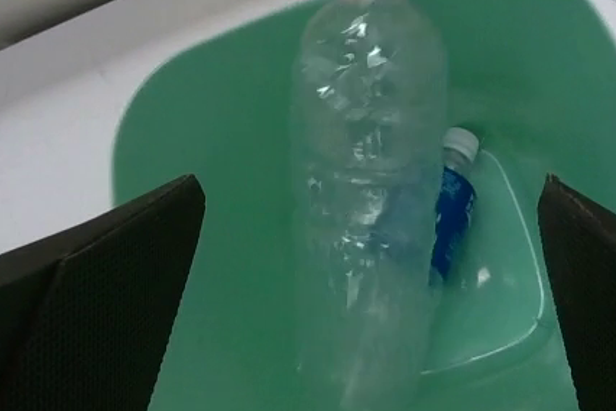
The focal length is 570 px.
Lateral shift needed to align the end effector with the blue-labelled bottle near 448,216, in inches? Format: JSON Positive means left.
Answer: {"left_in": -2}
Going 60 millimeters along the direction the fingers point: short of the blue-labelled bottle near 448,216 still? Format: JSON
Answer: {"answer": true}
